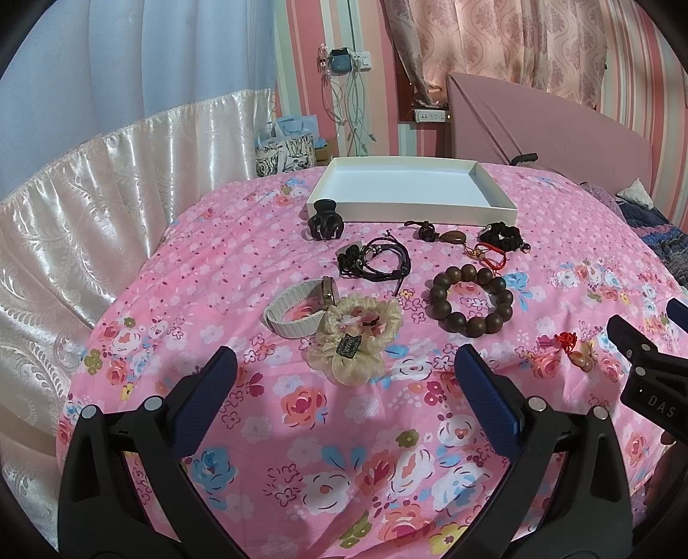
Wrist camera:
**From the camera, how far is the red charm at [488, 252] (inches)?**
About 12.3 in.

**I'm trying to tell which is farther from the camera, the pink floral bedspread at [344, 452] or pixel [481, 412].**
The pink floral bedspread at [344, 452].

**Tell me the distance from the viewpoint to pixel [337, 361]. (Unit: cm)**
About 20.3 cm.

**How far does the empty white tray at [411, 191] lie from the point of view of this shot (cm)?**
About 46.5 cm.

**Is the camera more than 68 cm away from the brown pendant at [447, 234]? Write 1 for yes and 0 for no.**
0

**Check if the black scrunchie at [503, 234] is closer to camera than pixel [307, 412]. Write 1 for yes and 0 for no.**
0

